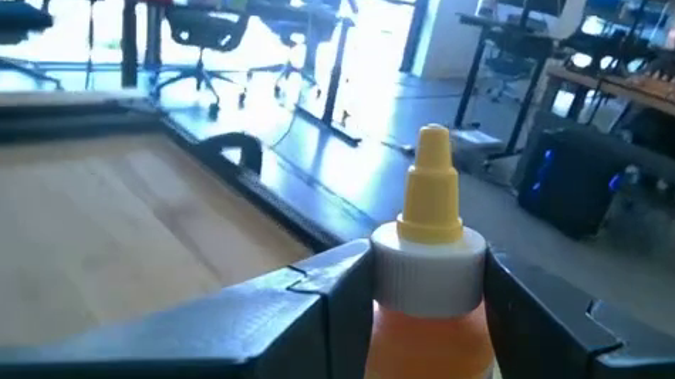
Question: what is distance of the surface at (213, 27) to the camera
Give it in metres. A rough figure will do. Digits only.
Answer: 3.09

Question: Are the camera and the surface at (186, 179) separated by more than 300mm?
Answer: yes

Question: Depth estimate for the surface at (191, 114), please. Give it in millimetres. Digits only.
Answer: 3025

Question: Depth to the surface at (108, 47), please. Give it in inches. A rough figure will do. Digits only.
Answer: 128

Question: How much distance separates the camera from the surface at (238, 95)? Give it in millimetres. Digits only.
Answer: 3530

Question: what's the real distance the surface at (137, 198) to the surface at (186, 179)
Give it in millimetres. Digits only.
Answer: 65

